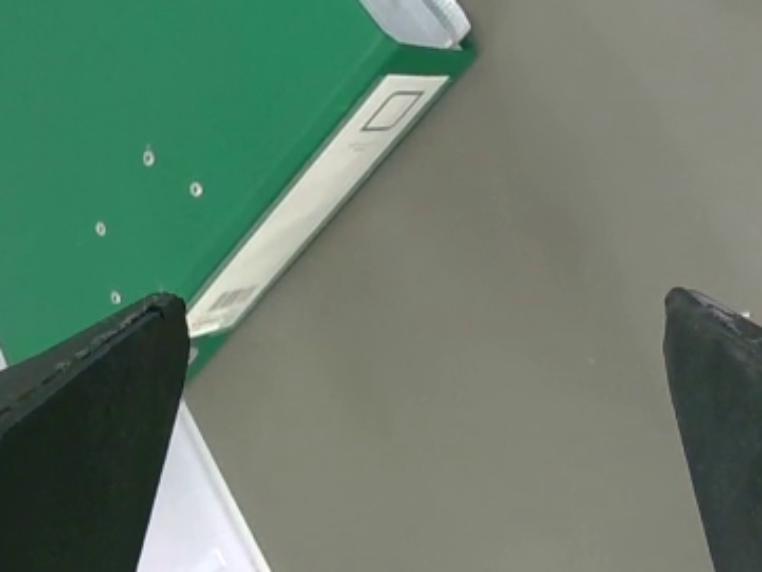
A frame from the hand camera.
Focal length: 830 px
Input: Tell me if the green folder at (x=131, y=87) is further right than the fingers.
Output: No.
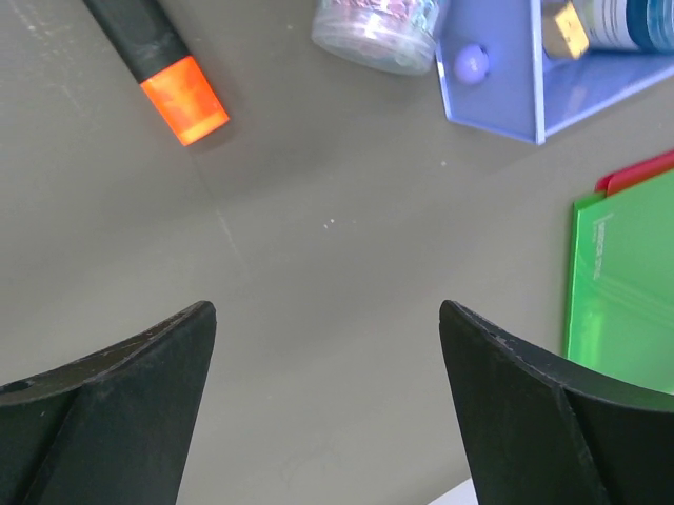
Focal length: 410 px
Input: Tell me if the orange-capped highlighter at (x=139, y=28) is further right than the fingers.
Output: No.
